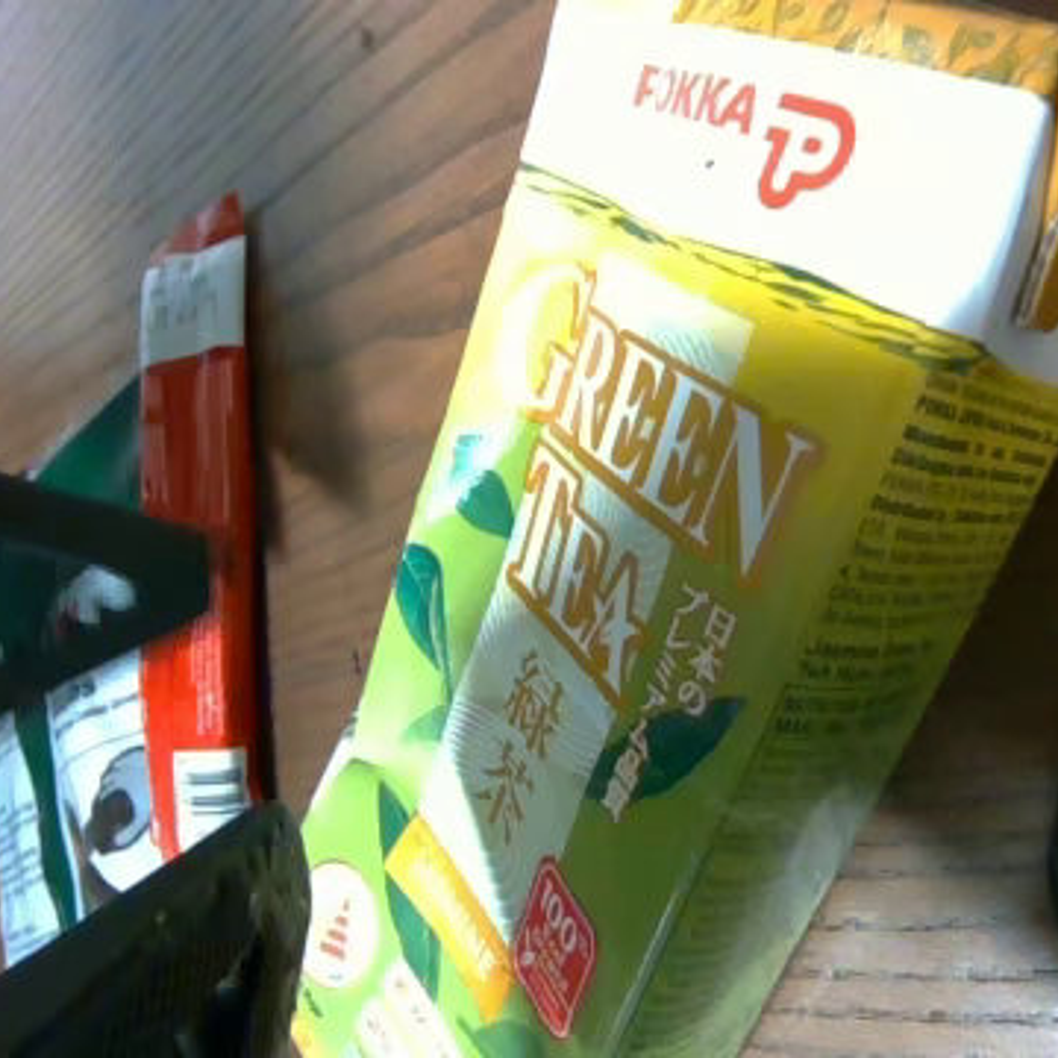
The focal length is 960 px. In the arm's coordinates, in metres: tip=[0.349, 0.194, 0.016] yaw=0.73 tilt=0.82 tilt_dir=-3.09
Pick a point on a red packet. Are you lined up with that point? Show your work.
Red packet: at (192, 357)
Going straight down, the gripper lands at: (655, 874)
Error right in the image: about -0.143 m
Error up in the image: about 0.076 m
Image right, in the arm's axes = (cos(yaw), sin(yaw)) = (cos(0.73), sin(0.73)) = (0.745, 0.667)
Image up, in the arm's axes = (-sin(yaw), cos(yaw)) = (-0.667, 0.745)
Move = error right * image right + error up * image up = -0.143 * (0.745, 0.667) + 0.076 * (-0.667, 0.745) = (-0.157, -0.039) m
Goal = tip + move = (0.349, 0.194) + (-0.157, -0.039) = (0.192, 0.155) m
Distance to move = sqrt((-0.157)^2 + (-0.039)^2) = 0.162 m
Lined up (within 0.02 m)? 0.162 >= 0.02, so no
